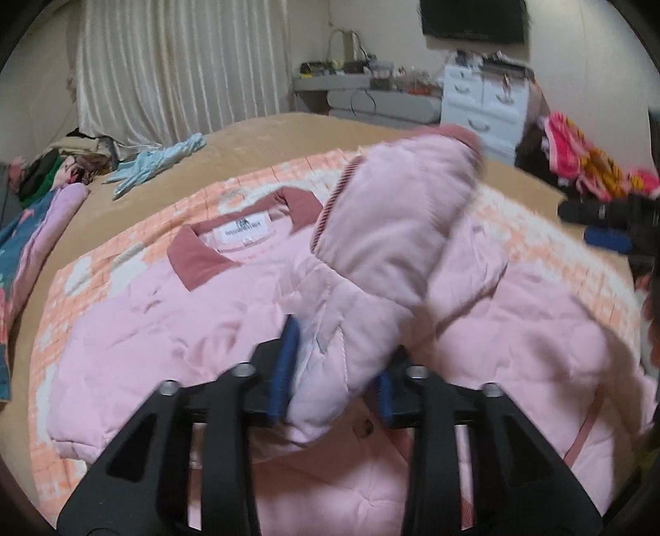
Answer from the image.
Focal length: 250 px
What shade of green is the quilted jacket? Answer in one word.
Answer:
Pink
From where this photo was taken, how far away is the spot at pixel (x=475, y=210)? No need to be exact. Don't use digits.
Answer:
thirty-nine centimetres
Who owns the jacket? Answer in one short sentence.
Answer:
I can't tell who owns it from the photo.
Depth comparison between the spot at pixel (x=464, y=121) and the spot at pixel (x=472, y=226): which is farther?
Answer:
the spot at pixel (x=464, y=121)
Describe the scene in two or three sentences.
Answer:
Black gripper jaws with blue parts are at a quilted garment on a bed, and part of the garment is raised up. Other clothes and fabrics lie around the bed. Behind it are a pale curtain, a set of drawers and a dark screen on the wall.
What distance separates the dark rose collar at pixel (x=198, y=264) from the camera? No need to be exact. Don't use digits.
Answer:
twenty-eight centimetres
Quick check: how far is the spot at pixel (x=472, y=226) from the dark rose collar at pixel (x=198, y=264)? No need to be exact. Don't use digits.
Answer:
thirty-four centimetres
